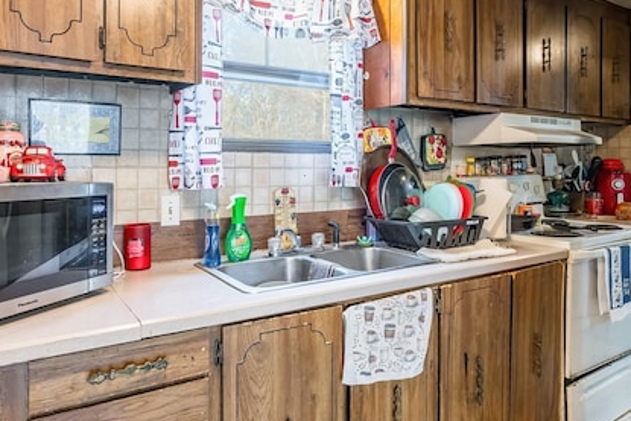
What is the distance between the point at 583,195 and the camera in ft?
11.0

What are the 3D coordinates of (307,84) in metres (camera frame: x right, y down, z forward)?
(-0.04, -0.59, 2.19)

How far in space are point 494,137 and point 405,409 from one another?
1.46 meters

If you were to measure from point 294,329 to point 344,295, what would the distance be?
19 cm

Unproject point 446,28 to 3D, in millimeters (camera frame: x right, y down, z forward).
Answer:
(604, -844, 2158)

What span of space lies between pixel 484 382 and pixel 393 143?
3.72 ft

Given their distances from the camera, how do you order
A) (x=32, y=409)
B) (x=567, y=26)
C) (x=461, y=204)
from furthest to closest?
(x=567, y=26) > (x=461, y=204) > (x=32, y=409)

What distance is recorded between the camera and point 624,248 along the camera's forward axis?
2.30 meters

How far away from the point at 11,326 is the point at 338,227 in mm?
1373

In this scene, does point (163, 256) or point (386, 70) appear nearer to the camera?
point (163, 256)

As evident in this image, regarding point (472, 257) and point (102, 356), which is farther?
point (472, 257)

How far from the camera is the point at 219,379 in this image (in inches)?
48.2

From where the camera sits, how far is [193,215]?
1856 millimetres

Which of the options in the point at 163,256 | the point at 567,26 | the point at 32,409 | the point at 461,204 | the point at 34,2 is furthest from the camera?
the point at 567,26

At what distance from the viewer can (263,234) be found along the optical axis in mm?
2013

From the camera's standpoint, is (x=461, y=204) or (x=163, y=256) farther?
(x=461, y=204)

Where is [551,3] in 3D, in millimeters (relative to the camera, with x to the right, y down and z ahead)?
(1335, -1172, 2650)

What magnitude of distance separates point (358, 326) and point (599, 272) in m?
1.40

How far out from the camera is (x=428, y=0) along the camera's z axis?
6.84ft

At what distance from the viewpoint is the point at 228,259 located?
1.81 meters

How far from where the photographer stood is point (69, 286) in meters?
1.20

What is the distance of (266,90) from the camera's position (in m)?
2.07

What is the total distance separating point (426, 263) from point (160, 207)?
1.03 meters
